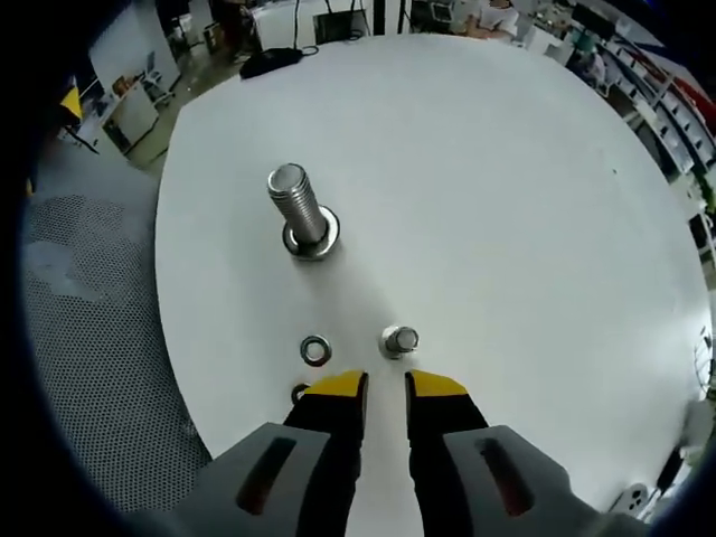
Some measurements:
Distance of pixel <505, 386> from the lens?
around 0.129 meters
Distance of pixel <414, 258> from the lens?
around 0.158 meters
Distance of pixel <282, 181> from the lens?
around 0.095 meters
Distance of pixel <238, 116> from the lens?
around 0.219 meters
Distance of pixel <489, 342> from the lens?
around 0.140 meters
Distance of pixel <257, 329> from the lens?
around 0.140 meters
